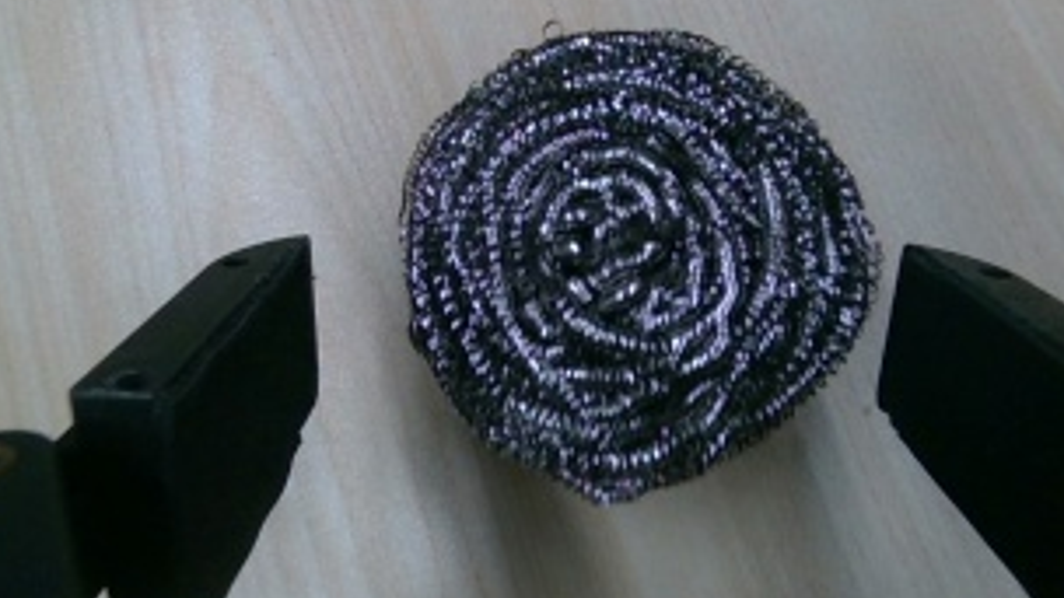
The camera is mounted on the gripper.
Does the round steel-wool scourer have a width larger than 4.9 in? Answer: No
The round steel-wool scourer — depth? Reply in plain English. Answer: Its depth is about 3 in.
